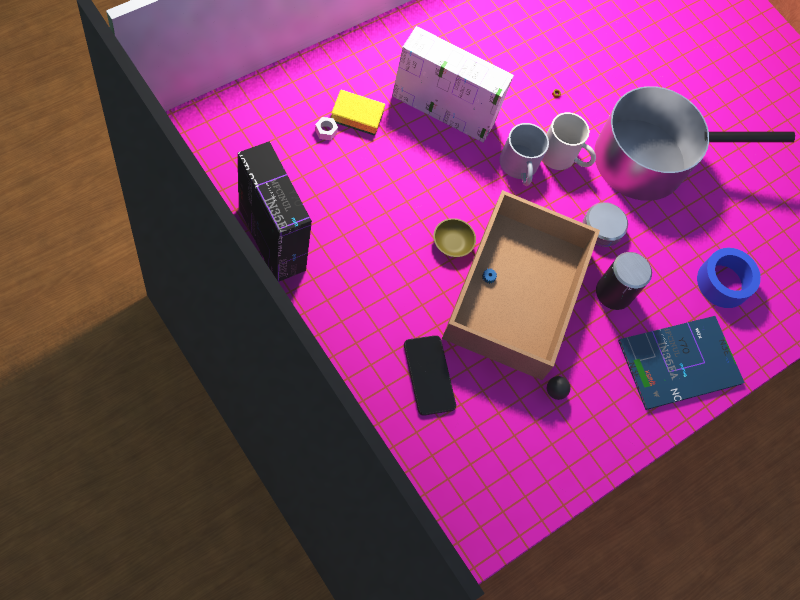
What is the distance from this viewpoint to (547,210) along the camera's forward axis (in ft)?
6.186

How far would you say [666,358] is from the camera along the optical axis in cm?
186.9

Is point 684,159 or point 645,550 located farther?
point 645,550

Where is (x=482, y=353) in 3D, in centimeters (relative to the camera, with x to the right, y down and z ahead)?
(15.1, 9.8, 182.2)

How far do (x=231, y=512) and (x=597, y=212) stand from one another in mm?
1177

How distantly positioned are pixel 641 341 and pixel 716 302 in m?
0.183

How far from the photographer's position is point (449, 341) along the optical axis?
1831mm

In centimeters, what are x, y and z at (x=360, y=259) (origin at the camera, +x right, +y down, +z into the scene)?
(-7.5, -7.6, 187.5)

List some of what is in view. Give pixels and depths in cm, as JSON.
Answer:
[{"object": "book", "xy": [680, 362], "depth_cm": 187.0}, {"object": "mug", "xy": [570, 134], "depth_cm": 201.5}]

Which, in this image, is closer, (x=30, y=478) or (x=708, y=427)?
(x=30, y=478)

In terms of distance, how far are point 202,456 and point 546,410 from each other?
1.048 metres

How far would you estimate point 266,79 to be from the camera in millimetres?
2006

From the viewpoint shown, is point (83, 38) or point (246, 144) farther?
point (83, 38)

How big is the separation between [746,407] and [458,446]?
1.319 m

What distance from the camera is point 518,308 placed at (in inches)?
73.84

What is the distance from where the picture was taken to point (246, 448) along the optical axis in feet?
8.002

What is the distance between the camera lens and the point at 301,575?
7.926ft

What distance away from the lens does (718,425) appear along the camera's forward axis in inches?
107.21
